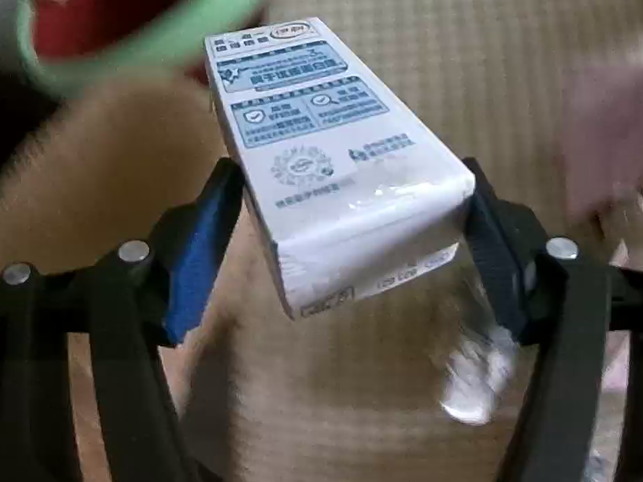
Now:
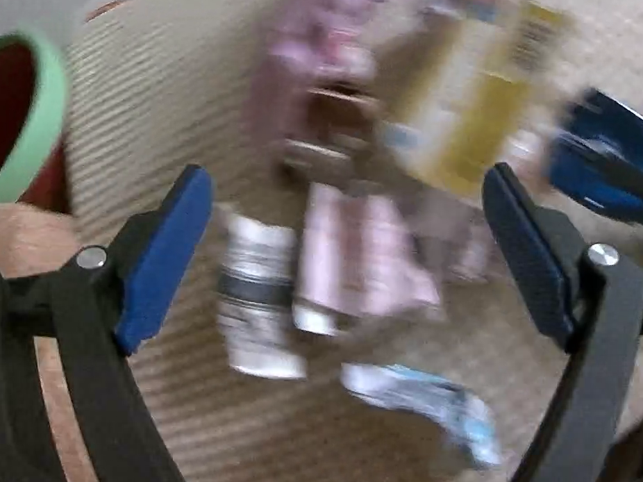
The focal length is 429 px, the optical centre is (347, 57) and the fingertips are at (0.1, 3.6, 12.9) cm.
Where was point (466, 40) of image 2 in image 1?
out of view
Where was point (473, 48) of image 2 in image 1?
out of view
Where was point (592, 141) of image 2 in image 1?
out of view
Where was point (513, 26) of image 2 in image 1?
out of view
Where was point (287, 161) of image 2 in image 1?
[612, 209]
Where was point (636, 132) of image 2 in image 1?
out of view
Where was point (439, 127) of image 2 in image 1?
out of view
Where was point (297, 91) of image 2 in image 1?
out of view
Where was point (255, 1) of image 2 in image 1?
out of view
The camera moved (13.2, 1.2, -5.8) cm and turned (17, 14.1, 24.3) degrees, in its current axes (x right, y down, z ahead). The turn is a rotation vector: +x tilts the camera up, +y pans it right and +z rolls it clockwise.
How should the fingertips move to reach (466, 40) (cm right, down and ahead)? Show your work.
Same point in image 1: out of view, so can't triangulate
Depth by eye ≈ 21.9 cm
Right of the camera = (x − centre x) × depth ÷ focal length = (466 − 347) × 21.9 ÷ 429 = 6.1 cm
Down from the camera = (y − centre y) × depth ÷ focal length = (40 − 57) × 21.9 ÷ 429 = -0.9 cm
Offset = (right, down, depth) − fingertips = (6.1, -0.9, 21.9) − (0.1, 3.6, 12.9) = (6.0, -4.5, 9.0) cm
Is that point where the fingertips would close? no
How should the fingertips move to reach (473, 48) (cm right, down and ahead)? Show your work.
Same point in image 1: out of view, so can't triangulate
Depth by eye ≈ 21.8 cm
Right of the camera ≈ 6.6 cm
Down from the camera ≈ -0.5 cm
Offset = (right, down, depth) − fingertips = (6.6, -0.5, 21.8) − (0.1, 3.6, 12.9) = (6.5, -4.1, 8.9) cm
Is that point where the fingertips would close? no
